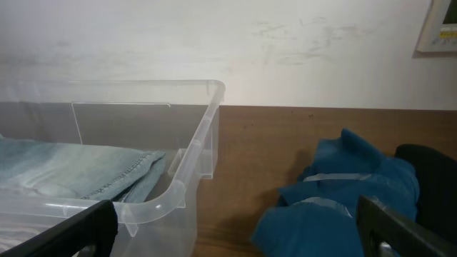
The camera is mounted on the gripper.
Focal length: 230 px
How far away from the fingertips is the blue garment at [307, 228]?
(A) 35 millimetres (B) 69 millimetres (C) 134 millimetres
(C) 134 millimetres
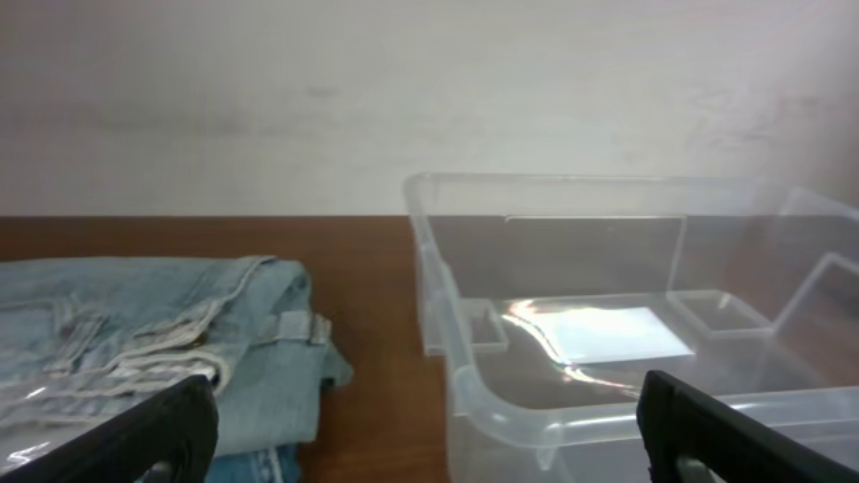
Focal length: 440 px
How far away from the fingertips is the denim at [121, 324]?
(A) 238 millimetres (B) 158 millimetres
(A) 238 millimetres
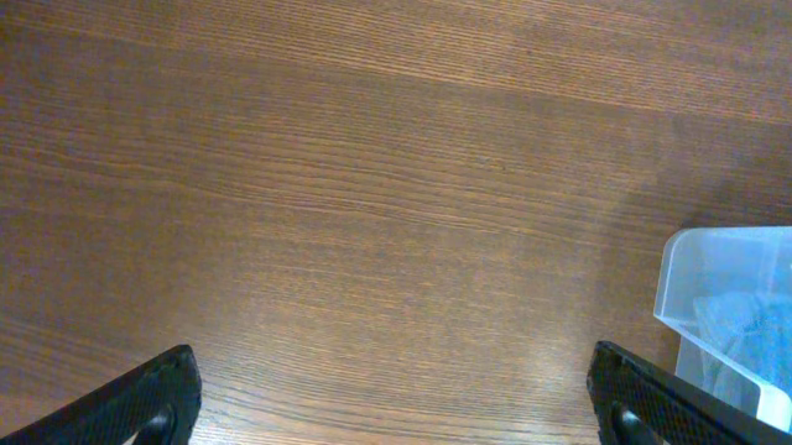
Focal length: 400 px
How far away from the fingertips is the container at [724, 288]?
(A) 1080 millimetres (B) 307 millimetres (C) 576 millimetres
(B) 307 millimetres
